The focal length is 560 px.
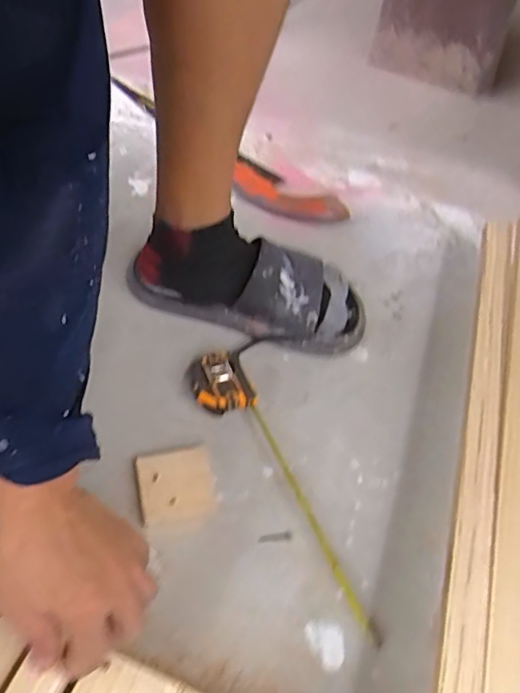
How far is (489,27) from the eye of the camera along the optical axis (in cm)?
83.1

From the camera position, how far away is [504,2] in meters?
0.79

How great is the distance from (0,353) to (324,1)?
885 millimetres

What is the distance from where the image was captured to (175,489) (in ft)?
1.78

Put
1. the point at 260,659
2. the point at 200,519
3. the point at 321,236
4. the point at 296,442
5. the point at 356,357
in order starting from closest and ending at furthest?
the point at 260,659, the point at 200,519, the point at 296,442, the point at 356,357, the point at 321,236

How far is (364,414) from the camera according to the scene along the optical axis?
64.1cm

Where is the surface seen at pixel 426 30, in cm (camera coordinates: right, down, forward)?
(24.6, -46.7, 83.1)

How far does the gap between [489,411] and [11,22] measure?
49.8cm

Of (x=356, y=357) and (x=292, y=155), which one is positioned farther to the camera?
(x=292, y=155)

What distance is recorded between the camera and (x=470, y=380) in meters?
0.57

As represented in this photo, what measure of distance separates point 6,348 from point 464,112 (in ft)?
2.77

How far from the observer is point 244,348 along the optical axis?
2.162 ft

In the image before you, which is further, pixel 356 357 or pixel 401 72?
pixel 401 72

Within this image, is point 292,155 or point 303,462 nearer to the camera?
point 303,462

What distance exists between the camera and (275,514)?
54.8cm

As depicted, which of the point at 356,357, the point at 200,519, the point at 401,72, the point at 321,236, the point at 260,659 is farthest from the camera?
the point at 401,72

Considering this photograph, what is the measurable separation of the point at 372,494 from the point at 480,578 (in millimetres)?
142

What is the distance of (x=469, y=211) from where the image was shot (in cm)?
78.0

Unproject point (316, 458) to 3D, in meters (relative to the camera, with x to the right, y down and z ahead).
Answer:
(0.059, 0.118, 0.586)

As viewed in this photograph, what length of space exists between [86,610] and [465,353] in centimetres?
43.7

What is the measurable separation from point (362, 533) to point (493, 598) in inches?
5.59

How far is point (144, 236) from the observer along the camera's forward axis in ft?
2.01

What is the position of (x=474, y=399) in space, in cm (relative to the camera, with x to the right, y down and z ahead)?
(21.3, 5.3, 55.8)
